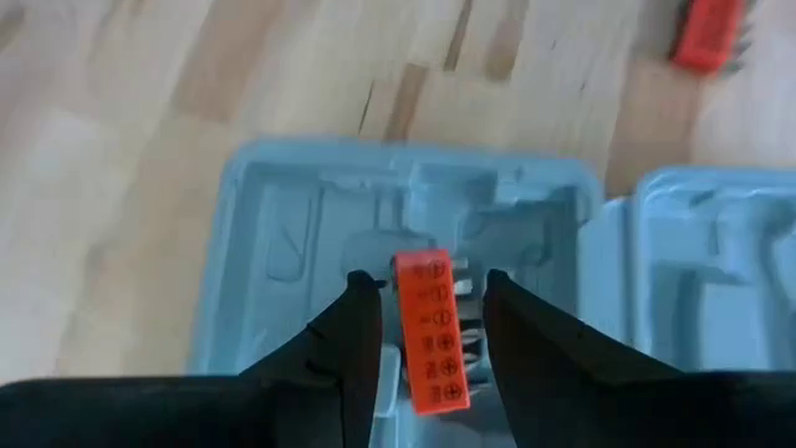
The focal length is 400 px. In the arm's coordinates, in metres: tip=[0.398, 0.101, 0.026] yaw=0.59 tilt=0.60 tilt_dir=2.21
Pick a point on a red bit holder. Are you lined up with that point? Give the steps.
Red bit holder: pixel (428, 330)
Going straight down, the gripper lands at: (433, 297)
Gap right in the image: about -0.002 m
Gap up in the image: about -0.010 m
Image right, in the arm's axes = (cos(yaw), sin(yaw)) = (cos(0.59), sin(0.59)) = (0.831, 0.556)
Image up, in the arm's axes = (-sin(yaw), cos(yaw)) = (-0.556, 0.831)
Move = gap right * image right + gap up * image up = -0.002 * (0.831, 0.556) + (-0.010) * (-0.556, 0.831) = (0.004, -0.009) m
Goal = tip + move = (0.398, 0.101) + (0.004, -0.009) = (0.402, 0.092) m
Length of the move = sqrt(0.004^2 + (-0.009)^2) = 0.010 m
Lined up (within 0.02 m)? 0.010 < 0.02, so yes
